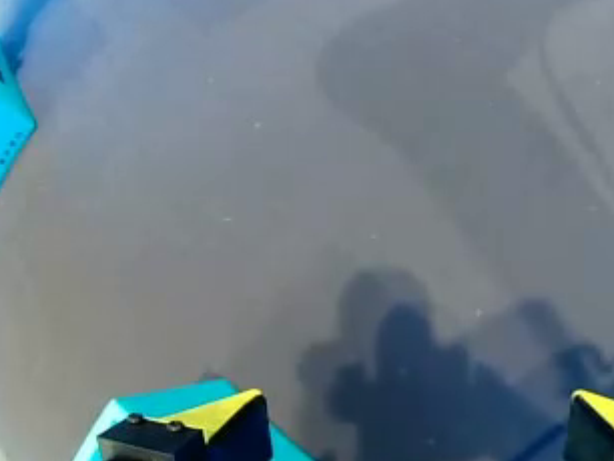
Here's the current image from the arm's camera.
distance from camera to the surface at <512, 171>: 0.31 metres
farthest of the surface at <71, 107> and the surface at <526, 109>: the surface at <71, 107>
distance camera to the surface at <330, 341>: 0.32 metres
